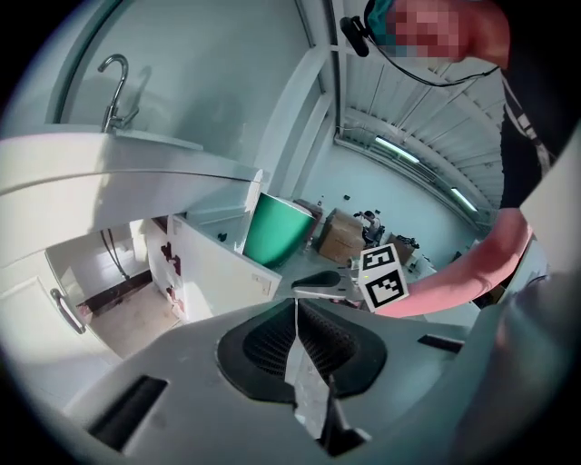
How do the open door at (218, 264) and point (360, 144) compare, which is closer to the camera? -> The open door at (218, 264).
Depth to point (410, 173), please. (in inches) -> 120.6in.
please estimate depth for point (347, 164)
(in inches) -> 148.2in.
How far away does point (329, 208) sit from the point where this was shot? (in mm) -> 4203mm.
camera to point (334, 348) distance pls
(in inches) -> 2.6in.
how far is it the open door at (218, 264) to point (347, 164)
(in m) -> 4.473m.
